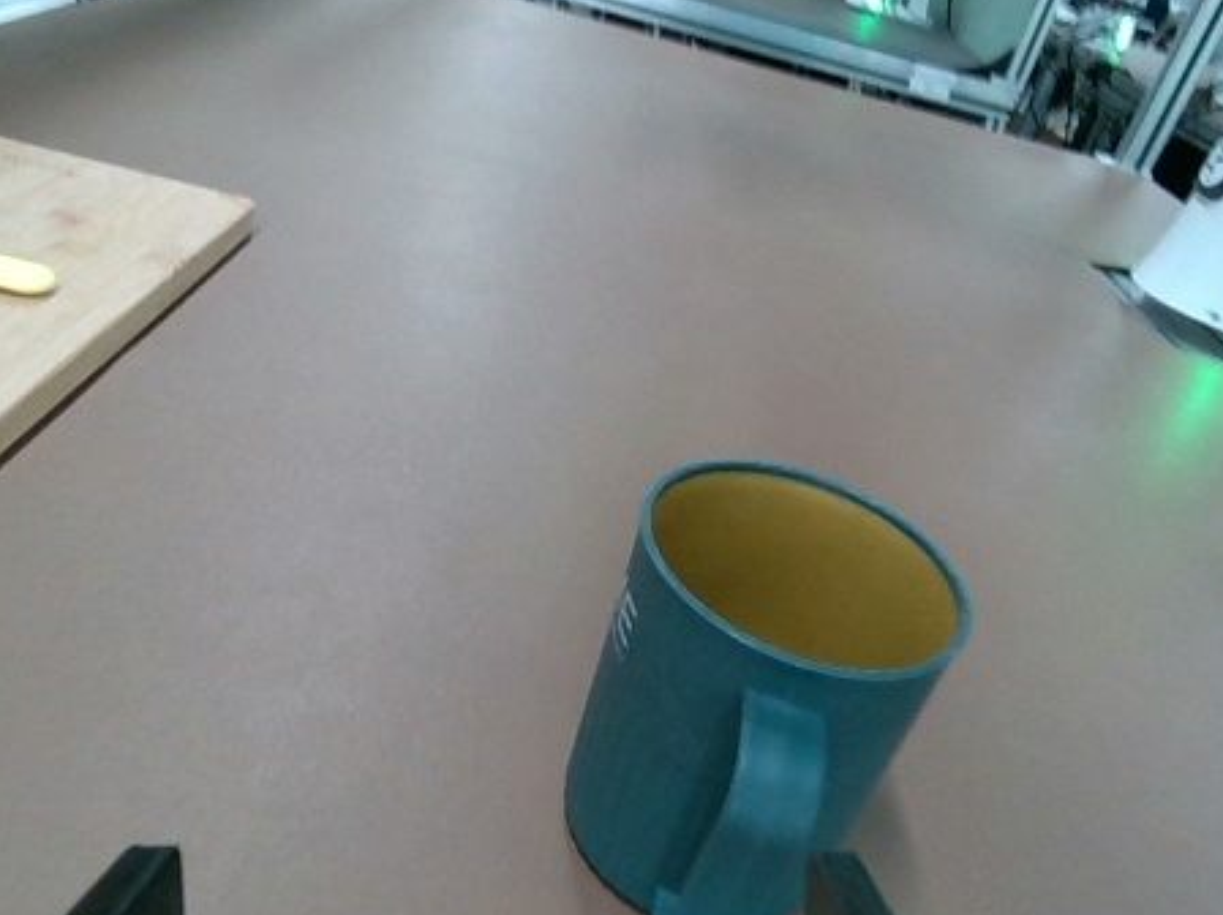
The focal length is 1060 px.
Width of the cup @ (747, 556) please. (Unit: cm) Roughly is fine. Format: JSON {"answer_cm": 7}
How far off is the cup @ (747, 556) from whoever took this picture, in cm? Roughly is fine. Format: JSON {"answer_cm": 29}
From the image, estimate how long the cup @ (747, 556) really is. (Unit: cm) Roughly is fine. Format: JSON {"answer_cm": 12}
